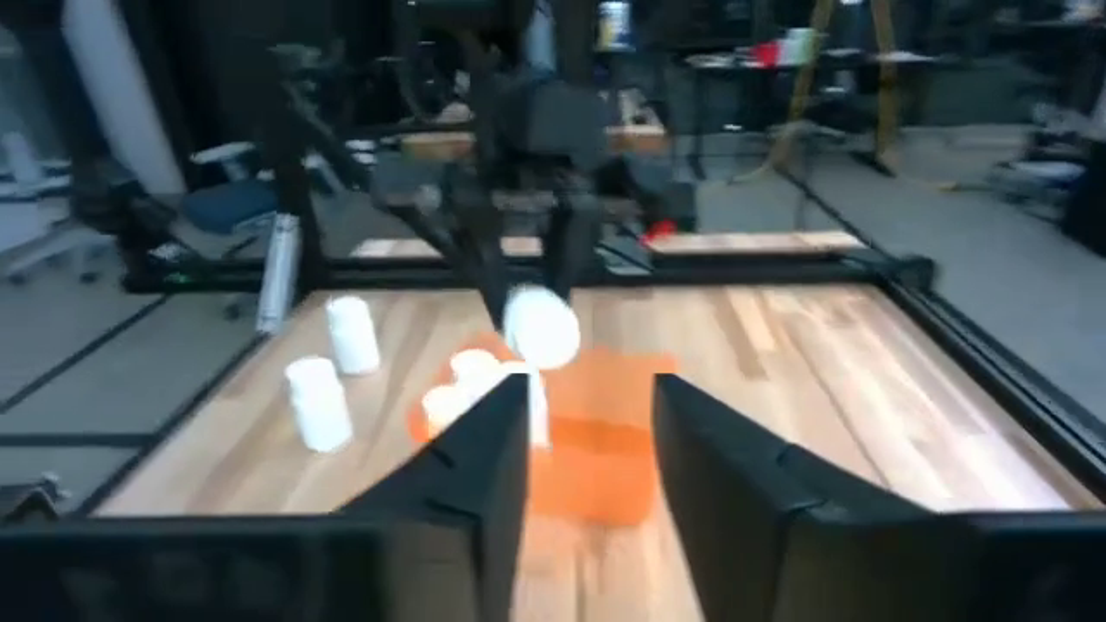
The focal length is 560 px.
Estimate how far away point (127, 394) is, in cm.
206.0
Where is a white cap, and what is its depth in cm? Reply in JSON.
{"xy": [540, 317], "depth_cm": 31.0}
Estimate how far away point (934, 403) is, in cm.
48.5
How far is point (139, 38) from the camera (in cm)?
331.7
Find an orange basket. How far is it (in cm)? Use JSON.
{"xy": [593, 474], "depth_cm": 36.4}
